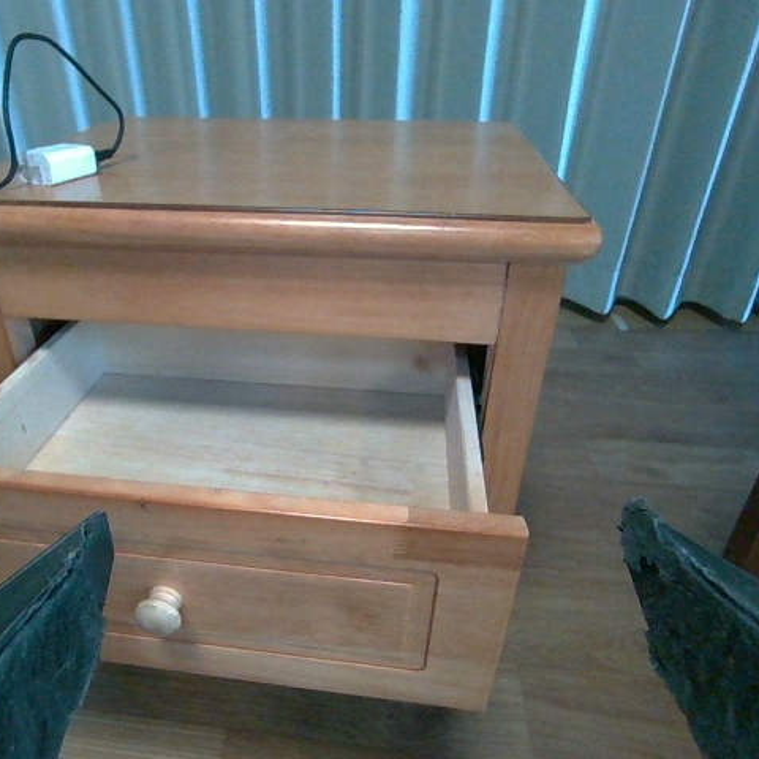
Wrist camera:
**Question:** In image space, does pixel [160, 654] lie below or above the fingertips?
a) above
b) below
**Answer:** b) below

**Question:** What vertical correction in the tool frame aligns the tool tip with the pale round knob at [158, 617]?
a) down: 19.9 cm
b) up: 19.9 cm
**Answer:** a) down: 19.9 cm

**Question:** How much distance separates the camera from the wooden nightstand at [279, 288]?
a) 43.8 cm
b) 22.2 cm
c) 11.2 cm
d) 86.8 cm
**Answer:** a) 43.8 cm

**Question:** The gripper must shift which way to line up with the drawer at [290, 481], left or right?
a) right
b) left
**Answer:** b) left

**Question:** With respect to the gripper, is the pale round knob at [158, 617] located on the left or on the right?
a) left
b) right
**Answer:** a) left

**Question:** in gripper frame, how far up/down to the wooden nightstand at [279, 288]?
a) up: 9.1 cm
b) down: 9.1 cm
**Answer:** b) down: 9.1 cm

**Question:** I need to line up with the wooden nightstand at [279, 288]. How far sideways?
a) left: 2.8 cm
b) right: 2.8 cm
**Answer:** a) left: 2.8 cm

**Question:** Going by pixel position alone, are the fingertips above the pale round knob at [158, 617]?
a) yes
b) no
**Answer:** a) yes

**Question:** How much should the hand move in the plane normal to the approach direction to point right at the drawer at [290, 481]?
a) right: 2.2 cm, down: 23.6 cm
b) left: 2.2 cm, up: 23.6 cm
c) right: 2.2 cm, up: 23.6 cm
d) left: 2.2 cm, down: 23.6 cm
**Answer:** d) left: 2.2 cm, down: 23.6 cm

